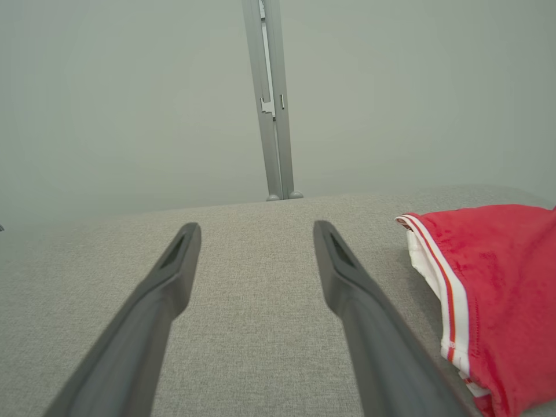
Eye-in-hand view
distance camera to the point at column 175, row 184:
0.798 metres
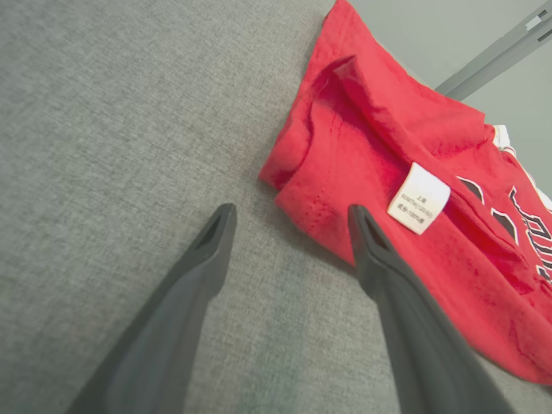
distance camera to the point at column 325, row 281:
0.120 metres
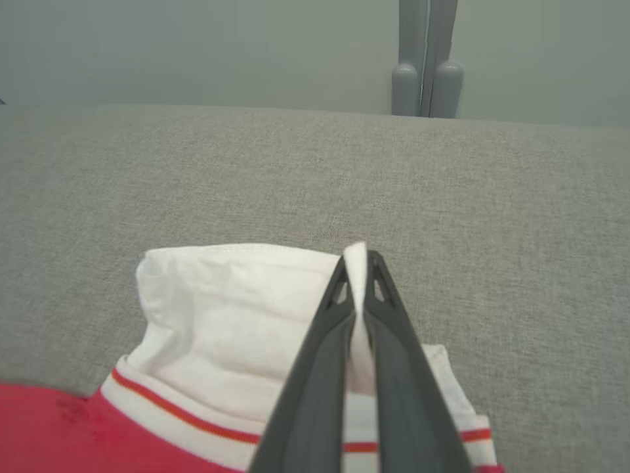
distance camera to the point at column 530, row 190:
0.181 metres
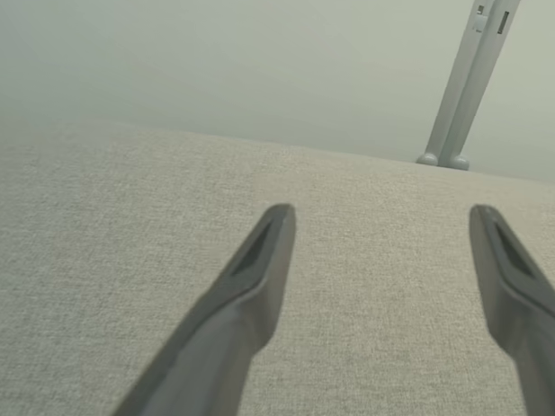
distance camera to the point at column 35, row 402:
0.212 metres
